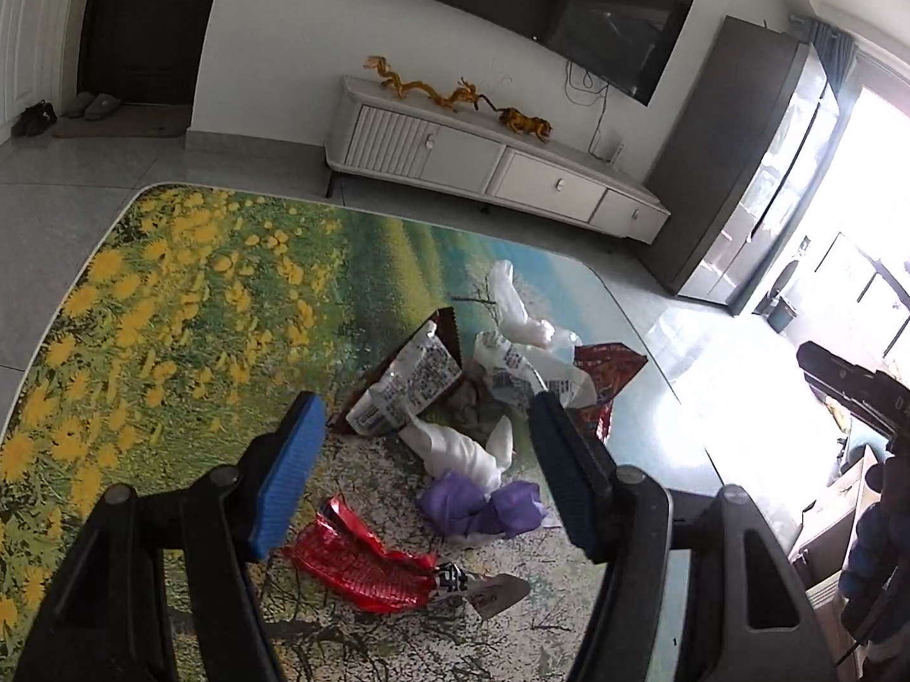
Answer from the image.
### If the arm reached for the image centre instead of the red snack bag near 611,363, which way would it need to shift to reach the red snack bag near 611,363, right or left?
right

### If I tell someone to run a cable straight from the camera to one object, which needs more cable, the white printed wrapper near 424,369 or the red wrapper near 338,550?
the white printed wrapper

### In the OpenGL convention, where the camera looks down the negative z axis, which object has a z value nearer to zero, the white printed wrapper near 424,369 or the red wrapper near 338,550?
the red wrapper

